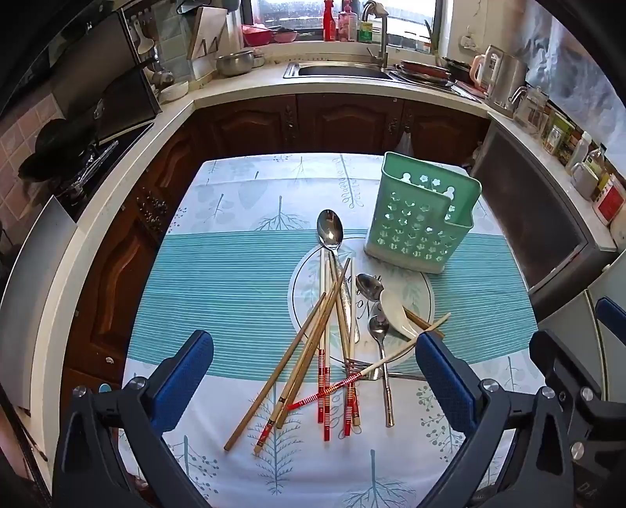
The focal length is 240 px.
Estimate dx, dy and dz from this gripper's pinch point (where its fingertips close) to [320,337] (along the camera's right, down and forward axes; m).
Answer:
(0.011, 0.058, 0.172)

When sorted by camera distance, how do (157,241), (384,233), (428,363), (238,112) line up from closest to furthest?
(428,363)
(384,233)
(157,241)
(238,112)

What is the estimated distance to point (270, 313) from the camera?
0.325m

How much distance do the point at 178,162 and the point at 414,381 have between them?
0.817 m

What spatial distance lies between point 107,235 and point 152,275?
0.515ft

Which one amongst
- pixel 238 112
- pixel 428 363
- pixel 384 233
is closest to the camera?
pixel 428 363

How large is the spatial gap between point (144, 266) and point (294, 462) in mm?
536

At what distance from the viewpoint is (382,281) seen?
347mm

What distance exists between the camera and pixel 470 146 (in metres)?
0.765

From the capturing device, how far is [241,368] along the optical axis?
0.926ft

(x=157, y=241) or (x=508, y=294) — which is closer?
(x=508, y=294)

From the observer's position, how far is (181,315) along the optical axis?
1.046ft

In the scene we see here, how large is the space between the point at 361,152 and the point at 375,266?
661 millimetres

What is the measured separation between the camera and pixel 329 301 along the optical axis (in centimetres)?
32.5

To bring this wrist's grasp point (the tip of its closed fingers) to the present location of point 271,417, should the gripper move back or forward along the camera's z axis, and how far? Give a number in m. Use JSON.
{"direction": "forward", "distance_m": 0.114}

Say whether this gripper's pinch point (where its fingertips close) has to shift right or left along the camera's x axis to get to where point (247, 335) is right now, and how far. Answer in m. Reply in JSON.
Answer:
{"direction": "left", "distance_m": 0.086}

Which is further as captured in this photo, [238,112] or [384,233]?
[238,112]

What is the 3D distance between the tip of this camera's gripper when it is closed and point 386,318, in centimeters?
19.0

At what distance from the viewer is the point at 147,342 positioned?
0.961 feet

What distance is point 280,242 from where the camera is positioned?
0.391 metres

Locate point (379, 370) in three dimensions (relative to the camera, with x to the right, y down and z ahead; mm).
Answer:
(85, 132, 278)

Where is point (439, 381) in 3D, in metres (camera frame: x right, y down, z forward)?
(0.057, 0.051, 0.088)

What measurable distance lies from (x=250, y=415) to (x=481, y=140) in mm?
1158

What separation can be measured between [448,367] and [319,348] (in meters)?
0.229

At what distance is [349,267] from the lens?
0.362 meters

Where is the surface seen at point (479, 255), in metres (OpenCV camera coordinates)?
(0.306, -0.018, 0.368)

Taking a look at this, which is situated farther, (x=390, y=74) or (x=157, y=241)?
(x=390, y=74)
